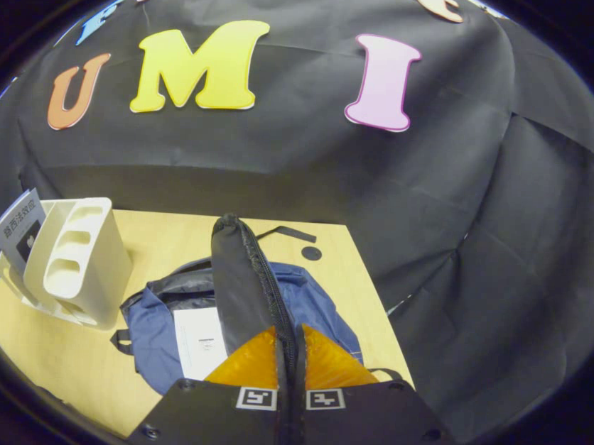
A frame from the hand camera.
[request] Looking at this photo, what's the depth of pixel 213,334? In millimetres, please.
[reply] 337 millimetres.
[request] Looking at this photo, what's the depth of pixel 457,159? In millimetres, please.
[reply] 560 millimetres.
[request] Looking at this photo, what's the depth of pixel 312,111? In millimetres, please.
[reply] 506 millimetres.
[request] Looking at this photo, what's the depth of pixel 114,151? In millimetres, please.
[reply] 516 millimetres.
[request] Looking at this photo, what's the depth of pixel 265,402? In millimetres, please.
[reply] 55 millimetres.
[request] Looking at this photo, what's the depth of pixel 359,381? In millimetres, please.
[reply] 71 millimetres.
